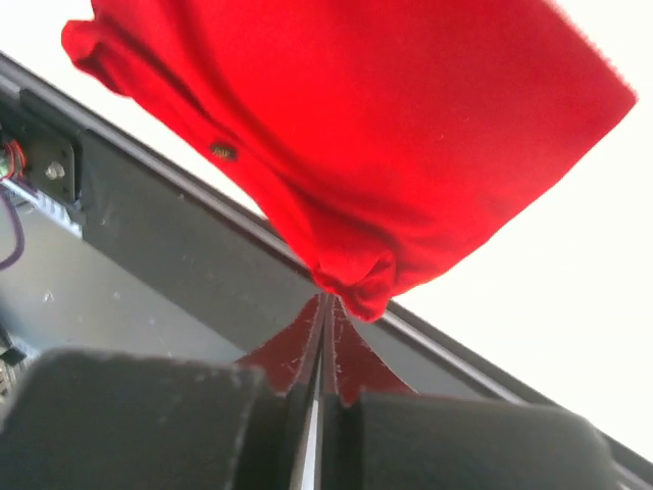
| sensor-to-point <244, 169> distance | 254 millimeters. |
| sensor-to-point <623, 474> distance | 325 millimeters. |
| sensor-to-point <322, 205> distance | 257 millimeters. |
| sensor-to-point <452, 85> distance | 196 millimeters. |
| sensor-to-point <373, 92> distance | 207 millimeters. |
